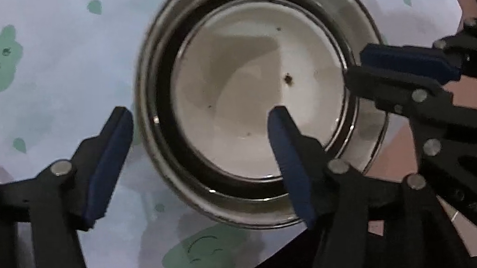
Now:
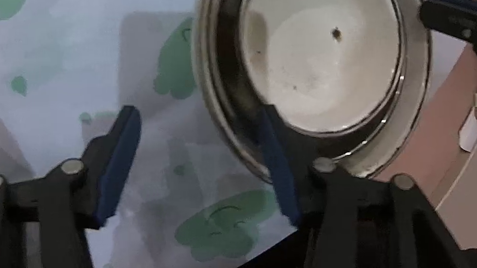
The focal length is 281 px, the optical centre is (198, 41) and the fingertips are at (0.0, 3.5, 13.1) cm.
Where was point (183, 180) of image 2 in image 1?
[164, 216]
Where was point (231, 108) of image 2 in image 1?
[178, 163]
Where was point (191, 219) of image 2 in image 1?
[174, 248]
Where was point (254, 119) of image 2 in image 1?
[199, 168]
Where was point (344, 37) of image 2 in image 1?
[295, 82]
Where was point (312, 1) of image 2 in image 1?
[258, 52]
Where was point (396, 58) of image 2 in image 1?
[341, 106]
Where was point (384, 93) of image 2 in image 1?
[329, 136]
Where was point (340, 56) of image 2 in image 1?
[293, 100]
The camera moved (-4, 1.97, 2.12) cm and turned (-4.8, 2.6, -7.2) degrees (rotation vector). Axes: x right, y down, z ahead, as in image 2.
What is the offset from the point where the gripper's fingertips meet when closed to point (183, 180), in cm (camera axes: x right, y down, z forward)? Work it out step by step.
Match in image 1: (164, 216)
Lens distortion: too large to triangulate
Estimated depth ~ 16.7 cm
Right of the camera ~ -1.0 cm
Down from the camera ~ 9.0 cm
Offset = (right, down, depth) - fingertips = (-1.0, 9.0, 16.7) - (0.0, 3.5, 13.1) = (-1.0, 5.5, 3.6) cm
Between the fingers? no
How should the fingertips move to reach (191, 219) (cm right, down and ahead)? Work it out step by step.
Match in image 1: (174, 248)
Lens distortion: too large to triangulate
Estimated depth ~ 16.2 cm
Right of the camera ~ -0.5 cm
Down from the camera ~ 11.9 cm
Offset = (right, down, depth) - fingertips = (-0.5, 11.9, 16.2) - (0.0, 3.5, 13.1) = (-0.5, 8.4, 3.1) cm
Between the fingers? no
